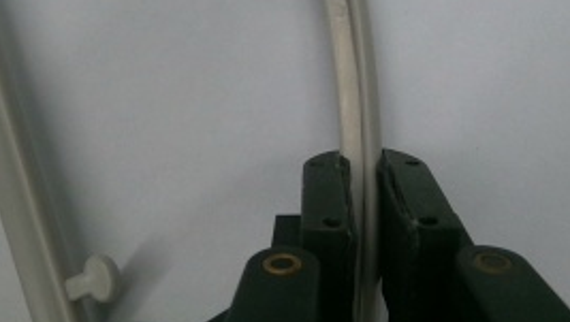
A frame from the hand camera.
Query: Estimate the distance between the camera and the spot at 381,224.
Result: The depth is 3.5 inches.
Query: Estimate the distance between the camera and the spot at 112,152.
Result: The depth is 4.6 inches.
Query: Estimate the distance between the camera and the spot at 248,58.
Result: The depth is 4.6 inches.
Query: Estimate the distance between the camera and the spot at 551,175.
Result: The depth is 4.1 inches.
